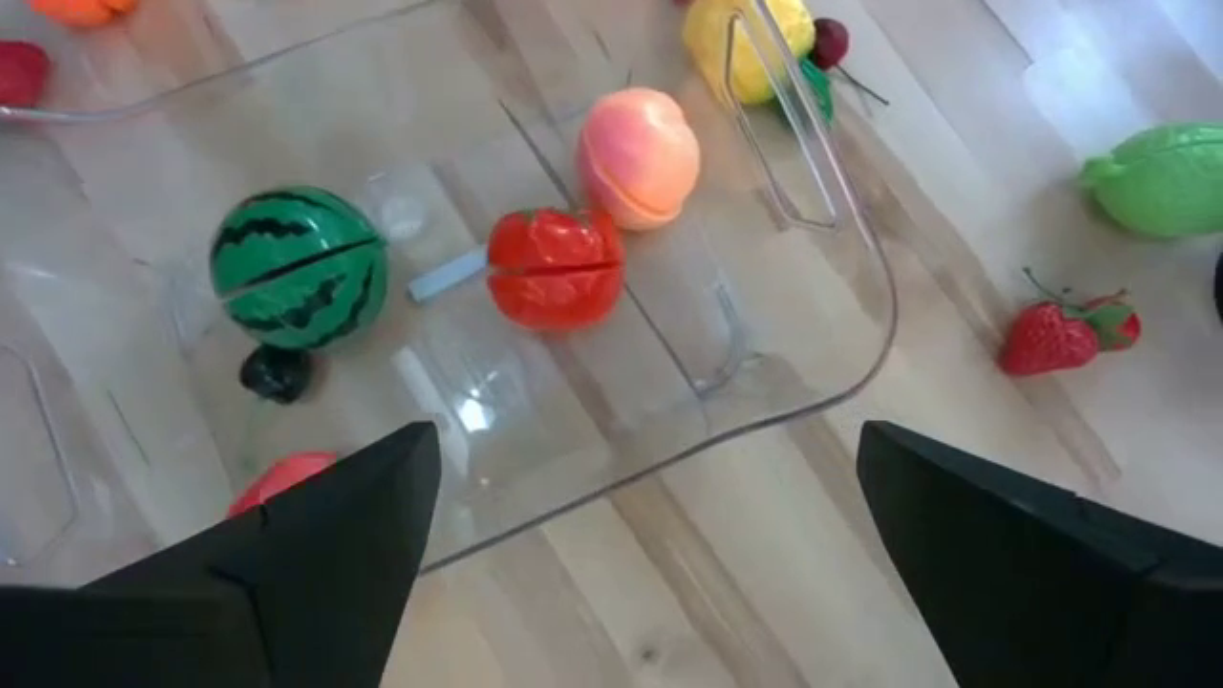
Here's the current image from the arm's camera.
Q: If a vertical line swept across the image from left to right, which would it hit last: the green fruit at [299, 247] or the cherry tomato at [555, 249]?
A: the cherry tomato
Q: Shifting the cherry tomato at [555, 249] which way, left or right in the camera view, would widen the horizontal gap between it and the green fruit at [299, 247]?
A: right
